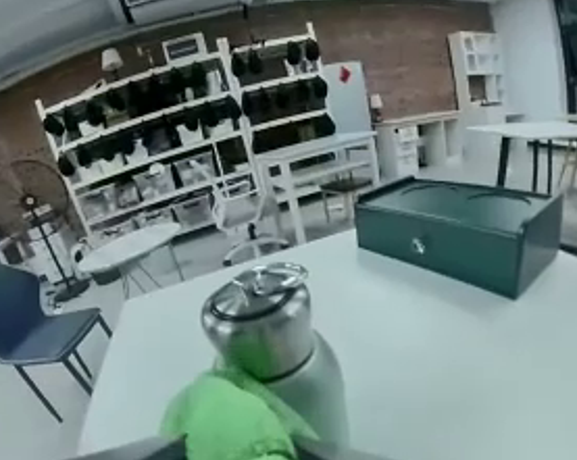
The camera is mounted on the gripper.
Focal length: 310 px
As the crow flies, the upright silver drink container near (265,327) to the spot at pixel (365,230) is 0.37 m.
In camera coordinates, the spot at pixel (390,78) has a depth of 4.38 m.
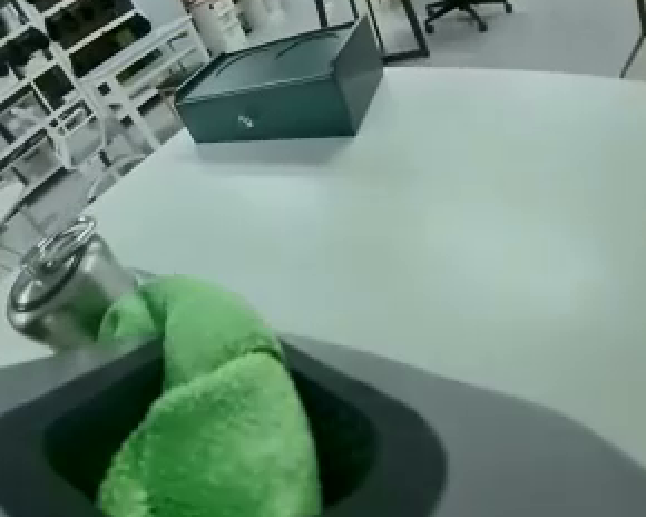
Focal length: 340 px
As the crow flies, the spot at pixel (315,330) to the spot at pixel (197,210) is 0.19 m.
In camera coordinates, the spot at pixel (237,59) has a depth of 0.42 m.
